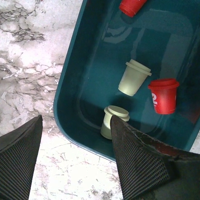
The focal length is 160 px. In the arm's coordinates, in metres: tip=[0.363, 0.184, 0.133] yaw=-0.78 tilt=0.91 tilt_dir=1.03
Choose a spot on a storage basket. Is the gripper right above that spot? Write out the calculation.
Storage basket: at (67, 83)
Where the gripper would land: (96, 111)
Error right in the picture: about -0.030 m
Error up in the picture: about 0.040 m
Picture right, in the arm's axes = (cos(yaw), sin(yaw)) = (cos(-0.78), sin(-0.78)) = (0.711, -0.703)
Picture up, in the arm's axes = (-sin(yaw), cos(yaw)) = (0.703, 0.711)
Move = error right * picture right + error up * picture up = -0.030 * (0.711, -0.703) + 0.040 * (0.703, 0.711) = (0.007, 0.050) m
New position = tip + move = (0.363, 0.184) + (0.007, 0.050) = (0.370, 0.234) m
Distance to move = sqrt(0.007^2 + 0.050^2) = 0.050 m
Lined up (within 0.02 m)? 0.050 >= 0.02, so no
